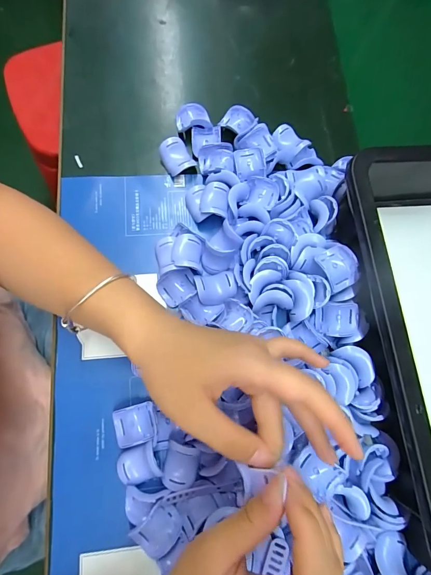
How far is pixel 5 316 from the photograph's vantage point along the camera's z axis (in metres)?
0.378

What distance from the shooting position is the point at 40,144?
668 millimetres

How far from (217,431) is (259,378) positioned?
0.041 m

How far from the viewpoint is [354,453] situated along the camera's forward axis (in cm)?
17.7

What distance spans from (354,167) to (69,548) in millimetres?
395

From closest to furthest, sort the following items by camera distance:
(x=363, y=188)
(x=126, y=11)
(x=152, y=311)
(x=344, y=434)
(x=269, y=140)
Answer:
(x=344, y=434)
(x=152, y=311)
(x=363, y=188)
(x=269, y=140)
(x=126, y=11)

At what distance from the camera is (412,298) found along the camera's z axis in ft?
1.245

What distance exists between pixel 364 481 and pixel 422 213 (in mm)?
280

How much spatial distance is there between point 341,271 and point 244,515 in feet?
0.683

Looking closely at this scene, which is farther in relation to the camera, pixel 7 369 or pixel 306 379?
pixel 7 369

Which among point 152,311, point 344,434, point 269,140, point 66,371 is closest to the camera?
point 344,434

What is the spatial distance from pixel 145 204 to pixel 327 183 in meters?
0.192

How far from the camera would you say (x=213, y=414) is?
0.633 ft

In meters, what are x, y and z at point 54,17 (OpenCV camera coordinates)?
(-0.623, -1.043, 1.276)

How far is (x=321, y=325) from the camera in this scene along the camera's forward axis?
31.6 centimetres

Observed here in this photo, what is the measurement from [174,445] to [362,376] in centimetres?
17.1

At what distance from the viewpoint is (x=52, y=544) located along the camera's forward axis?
270mm

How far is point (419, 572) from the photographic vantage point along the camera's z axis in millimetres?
279

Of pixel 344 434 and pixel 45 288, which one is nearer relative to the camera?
pixel 344 434

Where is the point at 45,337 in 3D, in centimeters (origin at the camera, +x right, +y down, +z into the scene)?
(-20.9, 6.1, 40.5)

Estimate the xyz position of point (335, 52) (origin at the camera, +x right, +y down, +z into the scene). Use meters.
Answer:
(0.149, -0.291, 0.410)

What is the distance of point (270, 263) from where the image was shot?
0.986ft

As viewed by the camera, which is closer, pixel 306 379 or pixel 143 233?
pixel 306 379
